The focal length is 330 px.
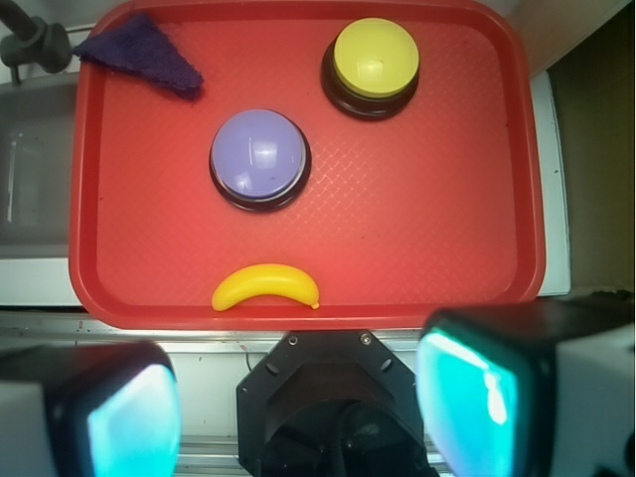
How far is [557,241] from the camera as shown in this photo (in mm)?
288

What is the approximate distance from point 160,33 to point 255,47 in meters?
0.086

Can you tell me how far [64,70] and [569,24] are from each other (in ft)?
1.467

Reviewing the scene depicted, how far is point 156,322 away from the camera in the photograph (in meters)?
0.264

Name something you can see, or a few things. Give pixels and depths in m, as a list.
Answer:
- yellow-topped button (374, 65): 0.258 m
- dark blue cloth (139, 53): 0.274 m
- yellow toy banana (263, 286): 0.259 m

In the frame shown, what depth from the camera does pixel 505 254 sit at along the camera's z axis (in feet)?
0.933

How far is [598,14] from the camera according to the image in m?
0.204

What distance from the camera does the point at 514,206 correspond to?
28.6 centimetres

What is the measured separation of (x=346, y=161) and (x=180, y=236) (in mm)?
158

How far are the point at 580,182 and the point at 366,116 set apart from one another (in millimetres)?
203

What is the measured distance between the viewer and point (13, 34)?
9.54 inches

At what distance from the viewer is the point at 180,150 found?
0.934 ft

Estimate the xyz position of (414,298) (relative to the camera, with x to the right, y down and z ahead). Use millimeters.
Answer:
(97, 48, 281)

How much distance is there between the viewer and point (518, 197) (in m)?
0.284

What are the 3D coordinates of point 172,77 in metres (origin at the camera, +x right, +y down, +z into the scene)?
(-0.108, -0.138, 0.265)
